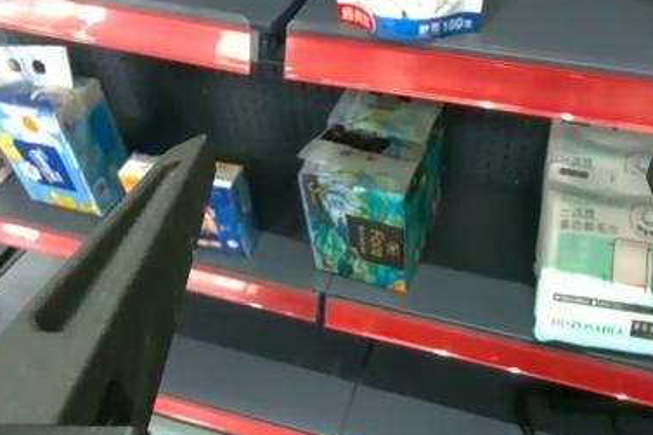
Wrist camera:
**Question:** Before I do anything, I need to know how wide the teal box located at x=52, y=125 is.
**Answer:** 14.7cm

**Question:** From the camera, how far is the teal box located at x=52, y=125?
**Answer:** 72.6cm

